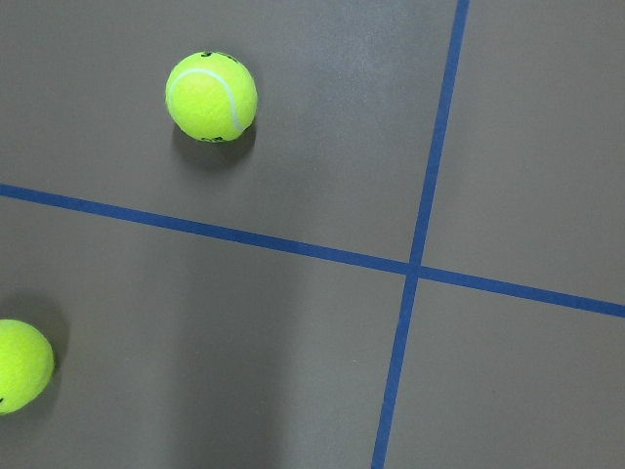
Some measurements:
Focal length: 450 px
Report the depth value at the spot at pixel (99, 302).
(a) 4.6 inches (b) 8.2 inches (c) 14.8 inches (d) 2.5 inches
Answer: (c)
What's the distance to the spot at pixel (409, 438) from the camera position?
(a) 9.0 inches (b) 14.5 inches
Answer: (b)
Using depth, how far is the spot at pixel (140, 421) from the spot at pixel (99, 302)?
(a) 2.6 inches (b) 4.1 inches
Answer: (b)
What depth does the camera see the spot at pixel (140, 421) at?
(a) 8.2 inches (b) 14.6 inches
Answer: (b)
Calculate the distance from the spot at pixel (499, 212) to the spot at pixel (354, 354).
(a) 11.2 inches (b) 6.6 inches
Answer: (b)
